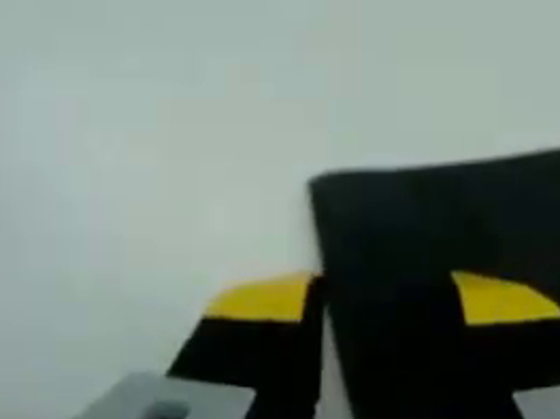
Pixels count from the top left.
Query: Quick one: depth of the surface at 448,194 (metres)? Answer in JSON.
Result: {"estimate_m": 0.142}
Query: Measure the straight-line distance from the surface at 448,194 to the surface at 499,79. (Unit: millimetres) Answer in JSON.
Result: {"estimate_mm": 61}
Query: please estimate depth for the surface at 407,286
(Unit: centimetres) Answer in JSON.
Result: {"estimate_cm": 13.0}
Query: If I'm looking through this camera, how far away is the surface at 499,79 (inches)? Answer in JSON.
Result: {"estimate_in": 6.4}
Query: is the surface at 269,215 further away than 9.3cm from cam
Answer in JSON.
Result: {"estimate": true}
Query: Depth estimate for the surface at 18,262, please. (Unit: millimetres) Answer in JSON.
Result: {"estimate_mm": 147}
